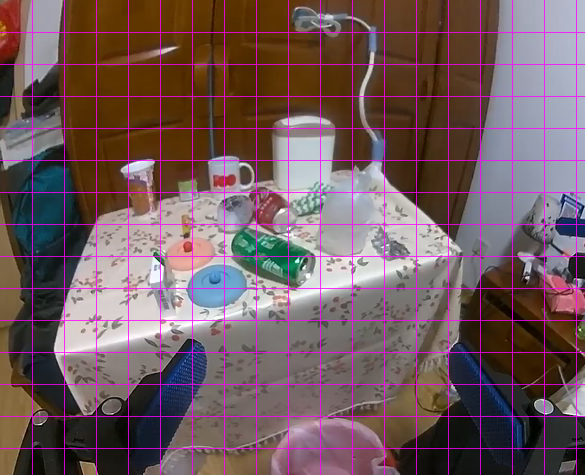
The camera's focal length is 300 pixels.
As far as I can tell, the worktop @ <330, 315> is 0.489m from the camera.
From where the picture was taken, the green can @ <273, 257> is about 0.472m away.
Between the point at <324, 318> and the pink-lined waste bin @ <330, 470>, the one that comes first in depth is the point at <324, 318>.
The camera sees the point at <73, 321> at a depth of 0.386m.
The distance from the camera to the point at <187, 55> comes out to 0.622m.
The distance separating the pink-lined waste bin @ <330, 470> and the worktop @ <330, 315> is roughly 0.664m.
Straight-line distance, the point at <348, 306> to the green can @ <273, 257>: 0.155m.
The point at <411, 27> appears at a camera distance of 0.773m.
